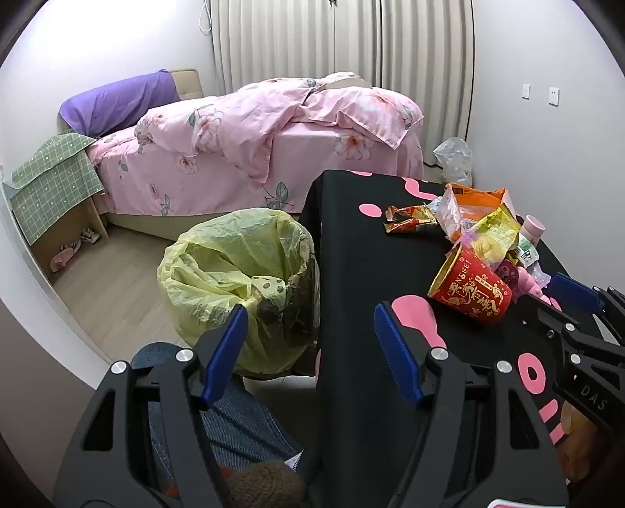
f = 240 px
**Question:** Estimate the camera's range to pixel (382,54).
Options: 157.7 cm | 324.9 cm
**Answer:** 157.7 cm

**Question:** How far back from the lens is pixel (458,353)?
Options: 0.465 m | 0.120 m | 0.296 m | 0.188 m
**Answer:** 0.188 m

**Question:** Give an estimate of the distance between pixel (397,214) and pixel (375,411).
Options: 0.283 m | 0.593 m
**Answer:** 0.283 m

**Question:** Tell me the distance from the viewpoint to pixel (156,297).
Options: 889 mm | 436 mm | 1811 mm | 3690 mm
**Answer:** 889 mm

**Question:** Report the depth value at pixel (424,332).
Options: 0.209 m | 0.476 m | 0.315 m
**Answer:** 0.209 m

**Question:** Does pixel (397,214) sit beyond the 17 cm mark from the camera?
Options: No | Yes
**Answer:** Yes

